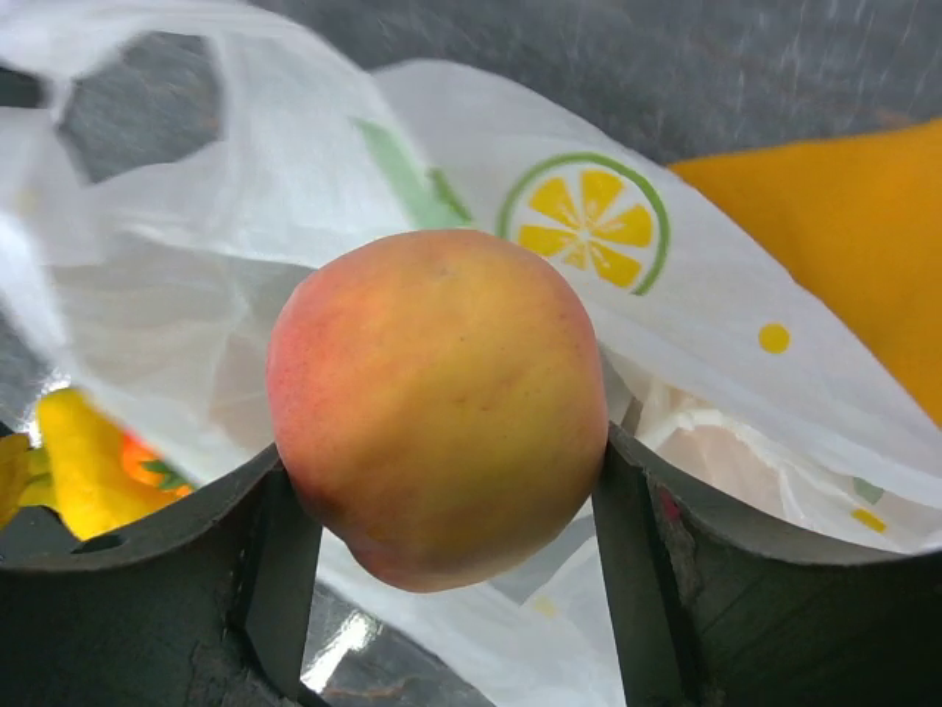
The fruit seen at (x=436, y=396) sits 4.1 inches from the camera.
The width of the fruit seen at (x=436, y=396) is 2.6 inches.
